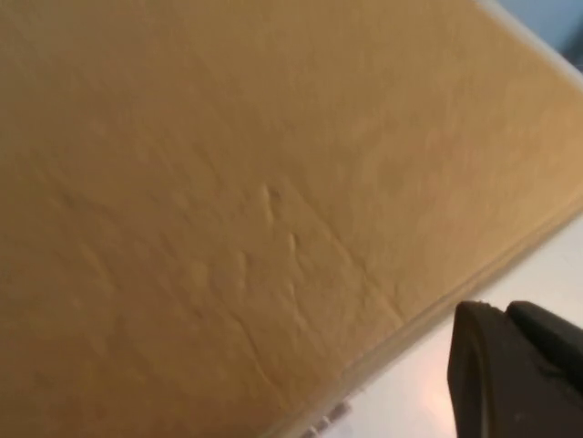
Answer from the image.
(1) What's the z-distance of pixel (559, 348) from the camera? Tell me briefly.
Solution: About 9.5 cm from the camera.
(2) Where along the depth axis is pixel (539, 379), counting from the camera? Tell me briefly.
Solution: About 8.6 cm from the camera.
(3) Tell me the distance between the camera and pixel (547, 393). Tell me briefly.
Solution: It's about 8.2 cm away.
(4) From where this photo was taken, how far away is pixel (559, 398)? Tell me briefly.
Solution: About 8.1 cm.
(5) Tell me the distance from the viewpoint to pixel (570, 381). Tell me briefly.
Solution: About 8.8 cm from the camera.
(6) How far from pixel (510, 379) is pixel (559, 348)? Tell me briefly.
Solution: Around 1.5 cm, point to point.
(7) Estimate how far from the lens pixel (510, 379) is. Tell me briefly.
Solution: Depth: 8.6 cm.
